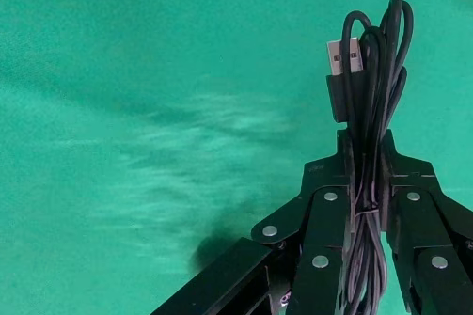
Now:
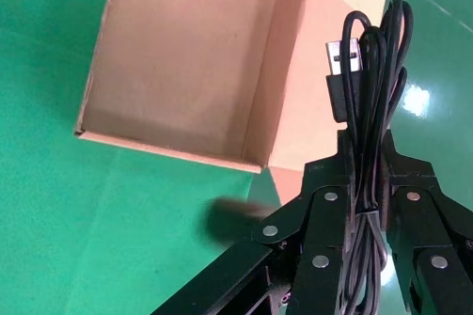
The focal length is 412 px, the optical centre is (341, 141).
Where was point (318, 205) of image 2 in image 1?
on the gripper
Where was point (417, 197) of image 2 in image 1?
on the gripper
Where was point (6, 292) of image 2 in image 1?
hidden
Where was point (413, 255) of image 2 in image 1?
on the gripper
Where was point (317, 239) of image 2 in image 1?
on the gripper
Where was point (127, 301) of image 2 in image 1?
out of view
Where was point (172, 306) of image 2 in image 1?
on the gripper
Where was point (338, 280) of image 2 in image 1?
on the gripper
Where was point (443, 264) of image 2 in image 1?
on the gripper
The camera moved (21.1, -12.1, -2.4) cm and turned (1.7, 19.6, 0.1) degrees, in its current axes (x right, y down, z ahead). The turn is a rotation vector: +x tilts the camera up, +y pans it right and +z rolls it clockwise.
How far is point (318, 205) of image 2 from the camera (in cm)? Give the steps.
In image 1: it moves with the camera, so can't triangulate
Estimated depth ≈ 10.9 cm
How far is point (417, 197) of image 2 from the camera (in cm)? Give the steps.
In image 1: it moves with the camera, so can't triangulate
Estimated depth ≈ 11.2 cm
